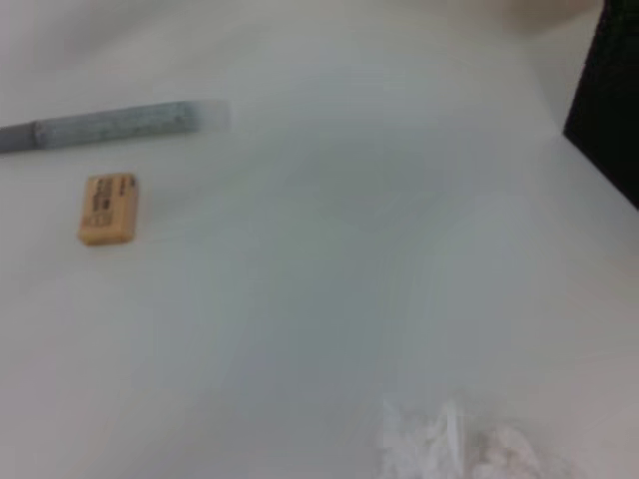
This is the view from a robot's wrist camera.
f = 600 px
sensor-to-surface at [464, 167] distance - 274 millimetres
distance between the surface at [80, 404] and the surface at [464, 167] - 192 millimetres
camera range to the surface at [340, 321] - 247 millimetres
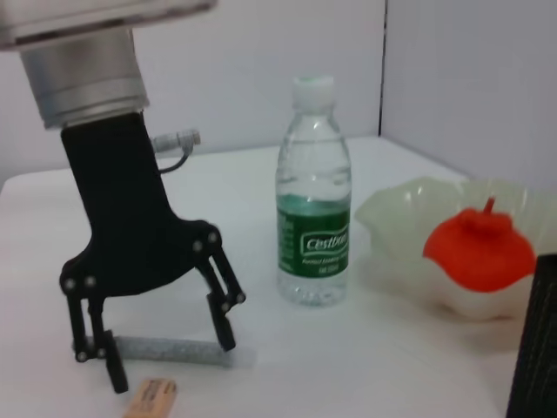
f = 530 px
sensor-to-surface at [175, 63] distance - 781 millimetres
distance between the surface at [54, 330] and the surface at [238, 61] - 524 millimetres
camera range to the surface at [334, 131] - 393 millimetres
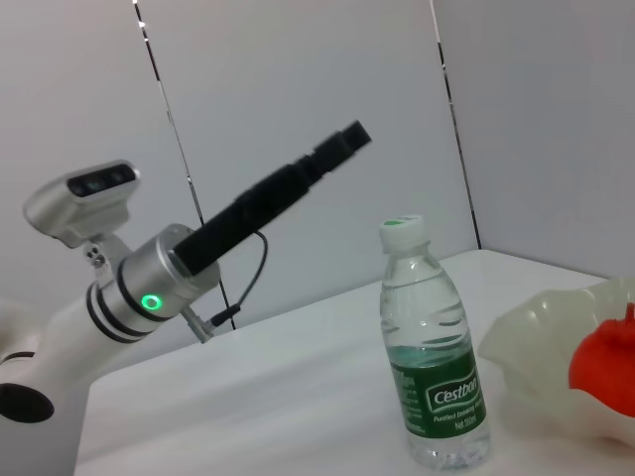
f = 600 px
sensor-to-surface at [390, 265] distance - 412 millimetres
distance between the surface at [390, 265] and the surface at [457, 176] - 534 millimetres
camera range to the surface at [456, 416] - 409 millimetres
